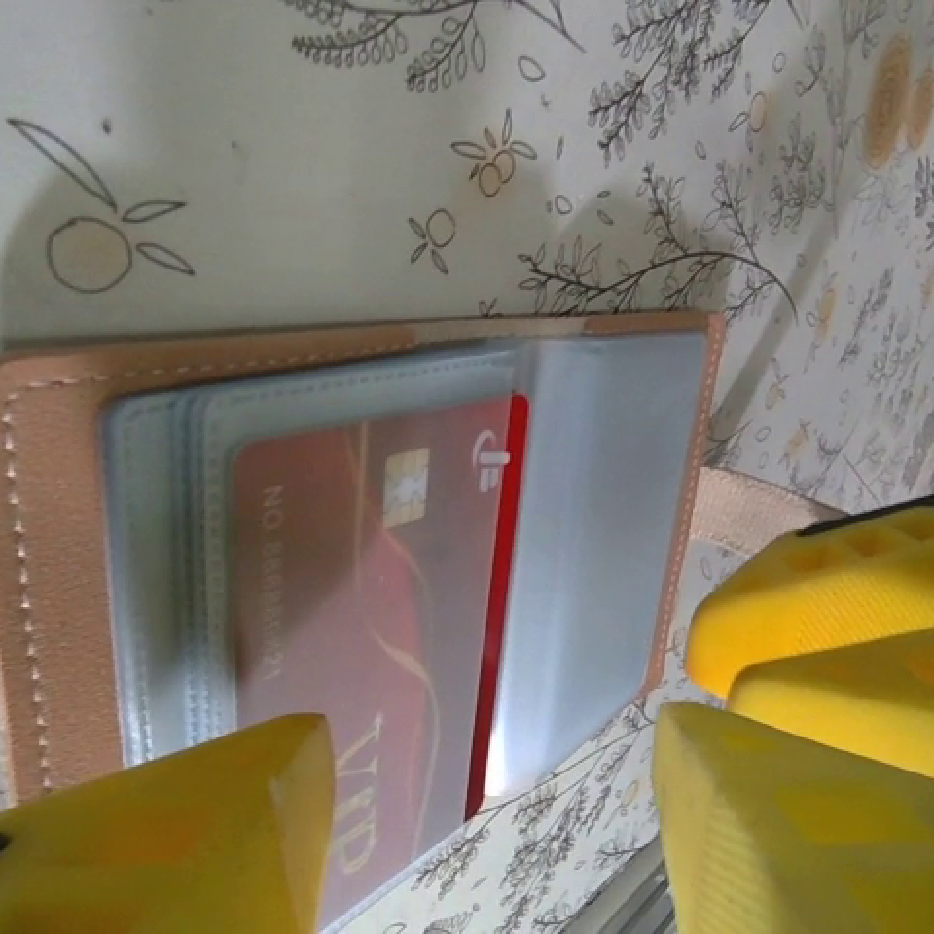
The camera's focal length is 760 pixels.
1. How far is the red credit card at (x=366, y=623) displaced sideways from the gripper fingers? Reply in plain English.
Measured sideways from the fingers, the position of the red credit card at (x=366, y=623) is 18 millimetres left.
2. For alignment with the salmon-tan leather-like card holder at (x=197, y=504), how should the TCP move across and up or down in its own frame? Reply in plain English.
The sideways and vertical offset from the gripper's axis to the salmon-tan leather-like card holder at (x=197, y=504) is 34 millimetres left and 30 millimetres up.
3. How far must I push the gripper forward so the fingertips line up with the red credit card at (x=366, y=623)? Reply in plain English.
Along the tool axis, the red credit card at (x=366, y=623) sits beyond the tool tip by 21 millimetres.
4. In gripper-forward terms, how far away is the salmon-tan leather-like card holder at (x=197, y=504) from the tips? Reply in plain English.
The axial distance from the jaws to the salmon-tan leather-like card holder at (x=197, y=504) is 7 millimetres.
